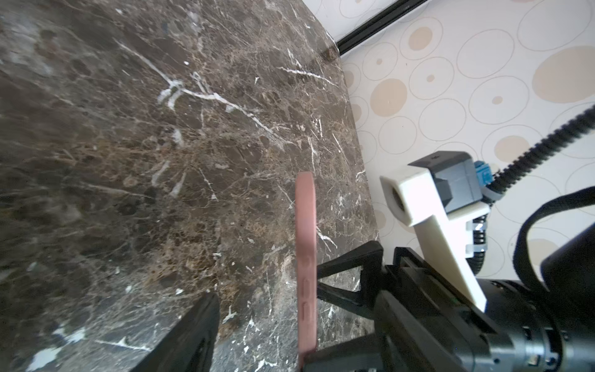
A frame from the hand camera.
what's the in-plane offset to the case @ (306,241) from the tool tip's line
[millimeters] Answer: 7 millimetres right; 15 millimetres up
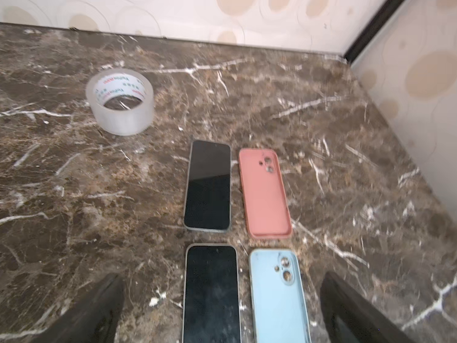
what's the in-plane offset to the light blue phone case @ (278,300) from the tool tip's line
[millimeters] Answer: 83 millimetres right; 190 millimetres down
